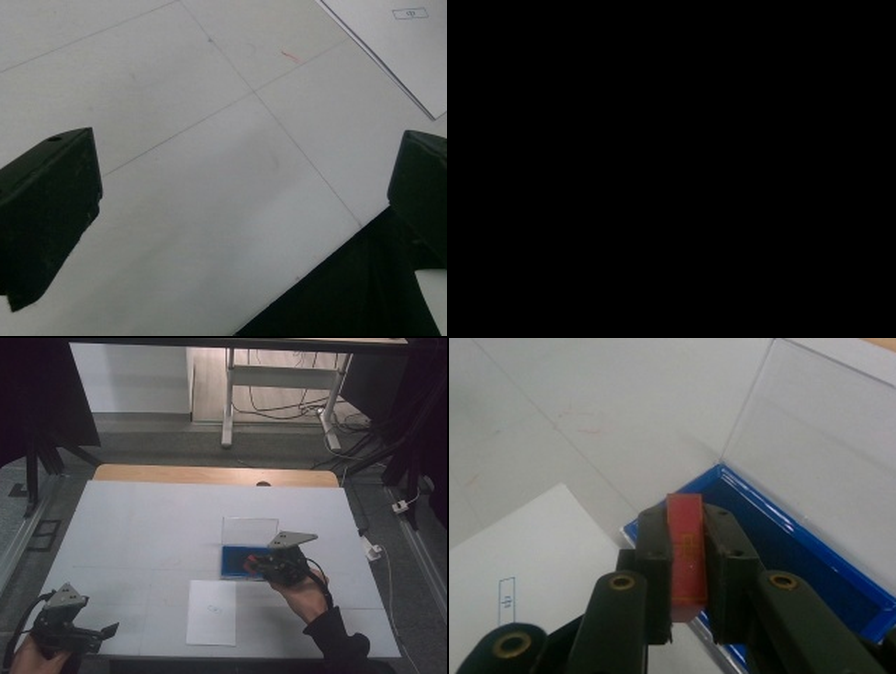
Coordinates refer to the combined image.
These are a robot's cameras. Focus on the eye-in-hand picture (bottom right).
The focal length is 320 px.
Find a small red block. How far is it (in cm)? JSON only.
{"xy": [685, 551], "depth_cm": 9.2}
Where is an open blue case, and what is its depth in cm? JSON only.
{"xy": [813, 551], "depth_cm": 17.9}
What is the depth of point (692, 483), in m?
0.213
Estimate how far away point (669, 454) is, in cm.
25.2
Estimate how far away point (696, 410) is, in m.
0.280
